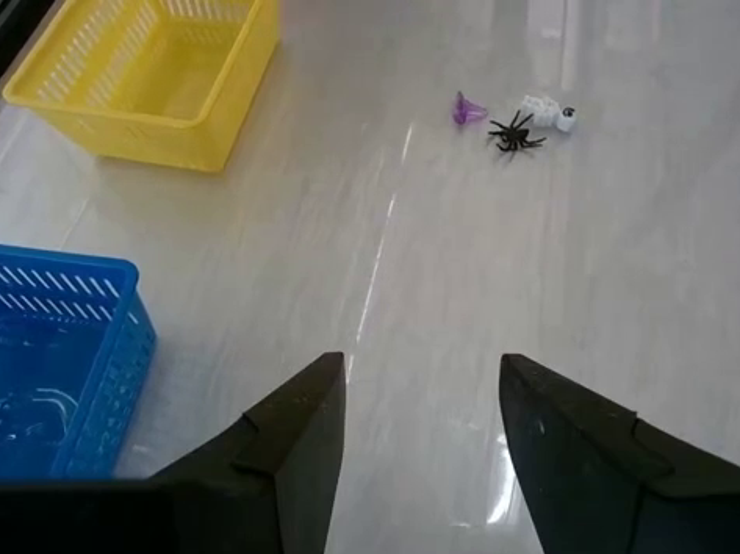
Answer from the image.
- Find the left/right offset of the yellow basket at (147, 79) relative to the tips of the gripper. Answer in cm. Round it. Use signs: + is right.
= -17
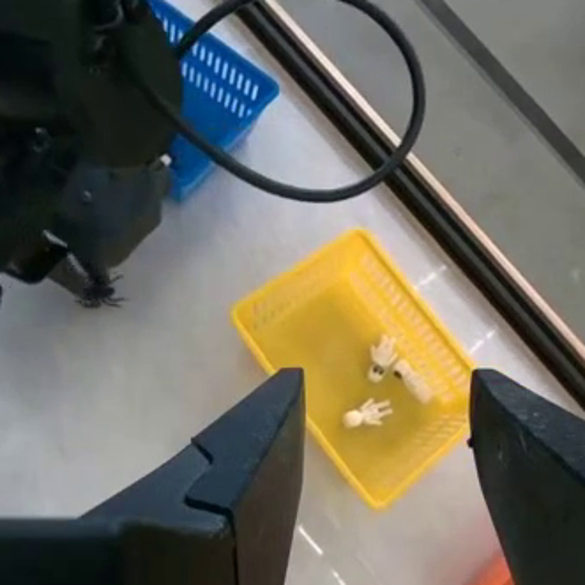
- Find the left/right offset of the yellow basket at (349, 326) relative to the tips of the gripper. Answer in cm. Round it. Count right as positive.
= -1
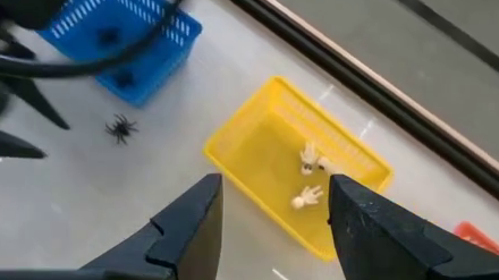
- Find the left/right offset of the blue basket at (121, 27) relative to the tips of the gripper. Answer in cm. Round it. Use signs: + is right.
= -16
